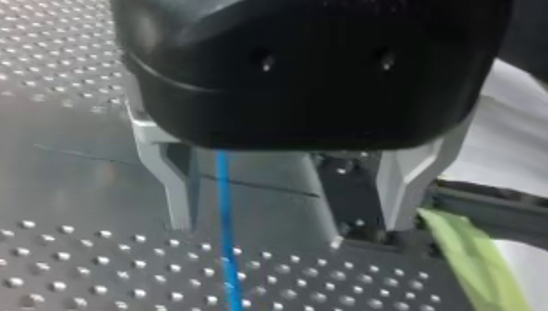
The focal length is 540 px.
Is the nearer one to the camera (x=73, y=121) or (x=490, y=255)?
(x=73, y=121)

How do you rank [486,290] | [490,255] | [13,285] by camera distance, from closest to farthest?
1. [13,285]
2. [486,290]
3. [490,255]

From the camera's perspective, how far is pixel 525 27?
925 millimetres

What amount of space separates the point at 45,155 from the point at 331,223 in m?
0.197

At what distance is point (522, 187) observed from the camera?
0.555 meters

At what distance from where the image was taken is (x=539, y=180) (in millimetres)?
588

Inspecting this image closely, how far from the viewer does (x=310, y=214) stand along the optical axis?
0.389 metres

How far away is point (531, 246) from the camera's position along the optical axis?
17.67 inches

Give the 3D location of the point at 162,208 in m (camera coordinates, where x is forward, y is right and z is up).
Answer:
(0.335, -0.070, -0.033)

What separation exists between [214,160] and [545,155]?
447 millimetres

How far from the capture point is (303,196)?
1.320 ft

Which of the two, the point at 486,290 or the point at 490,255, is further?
the point at 490,255

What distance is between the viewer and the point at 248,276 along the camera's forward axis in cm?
31.7

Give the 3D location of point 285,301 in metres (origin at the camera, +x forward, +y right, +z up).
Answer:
(0.312, 0.007, -0.085)

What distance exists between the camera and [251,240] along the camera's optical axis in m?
0.343

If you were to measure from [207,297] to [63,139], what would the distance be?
14.9cm

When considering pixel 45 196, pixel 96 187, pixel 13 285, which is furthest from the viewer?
pixel 96 187

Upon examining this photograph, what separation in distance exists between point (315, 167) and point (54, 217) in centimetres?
20.9

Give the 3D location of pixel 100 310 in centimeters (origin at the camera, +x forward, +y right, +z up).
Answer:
(26.1, -8.6, -7.7)

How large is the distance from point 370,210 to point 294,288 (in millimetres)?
117

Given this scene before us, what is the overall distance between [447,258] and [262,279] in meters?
0.161

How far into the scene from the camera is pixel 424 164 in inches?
5.88
